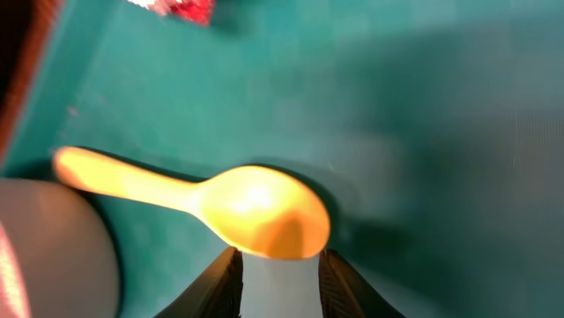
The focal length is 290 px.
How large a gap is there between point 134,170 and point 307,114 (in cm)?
9.3

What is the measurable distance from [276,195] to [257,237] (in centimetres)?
1.9

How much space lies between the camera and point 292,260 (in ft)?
0.377

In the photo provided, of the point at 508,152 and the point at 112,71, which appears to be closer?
the point at 508,152

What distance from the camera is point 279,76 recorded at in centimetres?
11.1

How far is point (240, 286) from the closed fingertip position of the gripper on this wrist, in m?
0.017

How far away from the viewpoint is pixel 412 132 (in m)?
0.094

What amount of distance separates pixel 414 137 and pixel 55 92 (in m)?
0.184

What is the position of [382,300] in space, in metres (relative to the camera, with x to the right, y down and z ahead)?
(0.022, 0.030, 0.060)

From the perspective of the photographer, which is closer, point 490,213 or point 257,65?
point 490,213

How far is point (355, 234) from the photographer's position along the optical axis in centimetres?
10.4

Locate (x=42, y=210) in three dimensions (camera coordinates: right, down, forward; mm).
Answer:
(-109, 25, 131)

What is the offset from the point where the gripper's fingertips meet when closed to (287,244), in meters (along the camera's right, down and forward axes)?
(0.003, -0.002, 0.014)

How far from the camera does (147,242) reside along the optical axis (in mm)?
147

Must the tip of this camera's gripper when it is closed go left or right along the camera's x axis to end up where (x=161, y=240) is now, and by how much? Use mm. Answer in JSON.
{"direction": "left", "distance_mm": 59}

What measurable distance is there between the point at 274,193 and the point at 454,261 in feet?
0.210

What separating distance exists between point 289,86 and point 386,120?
0.038m

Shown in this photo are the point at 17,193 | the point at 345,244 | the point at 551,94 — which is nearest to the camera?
the point at 551,94

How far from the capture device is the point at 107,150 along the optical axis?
0.509ft

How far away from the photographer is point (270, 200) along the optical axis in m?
0.110

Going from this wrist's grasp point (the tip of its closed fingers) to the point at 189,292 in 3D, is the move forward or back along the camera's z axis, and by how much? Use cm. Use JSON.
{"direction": "back", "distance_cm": 3.2}

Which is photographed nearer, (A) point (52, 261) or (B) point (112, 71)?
(A) point (52, 261)

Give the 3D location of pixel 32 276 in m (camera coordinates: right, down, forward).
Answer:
(-0.098, 0.047, 0.112)

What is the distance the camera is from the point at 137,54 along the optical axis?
14.1 cm

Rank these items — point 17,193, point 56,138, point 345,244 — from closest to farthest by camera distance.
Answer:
point 345,244 < point 17,193 < point 56,138

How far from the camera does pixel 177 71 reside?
0.131 metres

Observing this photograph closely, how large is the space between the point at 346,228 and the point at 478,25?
7.7 cm
